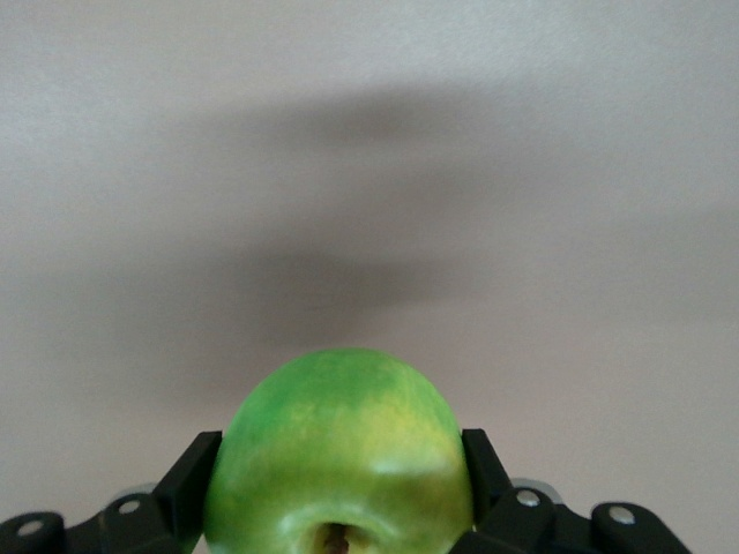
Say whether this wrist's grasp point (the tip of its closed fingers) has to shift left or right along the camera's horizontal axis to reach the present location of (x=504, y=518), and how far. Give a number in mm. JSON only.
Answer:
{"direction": "right", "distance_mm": 40}

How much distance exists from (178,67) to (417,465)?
0.932 feet

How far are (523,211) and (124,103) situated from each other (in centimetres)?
27.7

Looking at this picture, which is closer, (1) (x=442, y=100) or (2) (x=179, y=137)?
(1) (x=442, y=100)

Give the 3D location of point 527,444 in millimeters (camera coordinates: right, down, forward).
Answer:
(130, 139, 372)

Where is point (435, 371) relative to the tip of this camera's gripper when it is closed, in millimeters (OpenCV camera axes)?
(61, 13, 189)

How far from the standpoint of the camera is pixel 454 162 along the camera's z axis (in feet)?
0.948

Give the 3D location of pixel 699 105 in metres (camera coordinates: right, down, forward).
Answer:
(0.192, -0.102, 0.260)

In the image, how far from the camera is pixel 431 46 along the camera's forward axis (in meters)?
0.264

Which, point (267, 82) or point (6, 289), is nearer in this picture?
point (267, 82)

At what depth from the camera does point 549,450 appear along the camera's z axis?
0.372 meters

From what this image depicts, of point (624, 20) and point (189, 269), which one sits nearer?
point (624, 20)

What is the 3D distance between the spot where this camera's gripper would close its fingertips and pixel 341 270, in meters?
0.177

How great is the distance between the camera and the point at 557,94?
0.875 ft

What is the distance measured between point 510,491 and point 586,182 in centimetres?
23.2

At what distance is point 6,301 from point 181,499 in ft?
1.196

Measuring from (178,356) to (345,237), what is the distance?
182mm

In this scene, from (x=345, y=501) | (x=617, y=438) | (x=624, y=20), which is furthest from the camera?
(x=617, y=438)

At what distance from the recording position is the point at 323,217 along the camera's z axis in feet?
1.029

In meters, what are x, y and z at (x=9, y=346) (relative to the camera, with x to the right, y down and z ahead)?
(-0.321, 0.060, 0.392)

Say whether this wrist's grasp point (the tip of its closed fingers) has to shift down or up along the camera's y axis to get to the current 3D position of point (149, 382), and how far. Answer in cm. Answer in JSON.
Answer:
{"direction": "down", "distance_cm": 3.2}

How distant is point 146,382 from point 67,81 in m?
0.243

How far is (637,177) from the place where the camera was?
0.917 feet

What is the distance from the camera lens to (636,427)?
1.161 ft

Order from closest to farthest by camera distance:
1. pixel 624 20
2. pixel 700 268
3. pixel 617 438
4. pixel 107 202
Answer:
pixel 624 20
pixel 700 268
pixel 107 202
pixel 617 438

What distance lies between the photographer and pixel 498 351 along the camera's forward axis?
34.0 centimetres

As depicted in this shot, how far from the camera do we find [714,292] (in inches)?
11.93
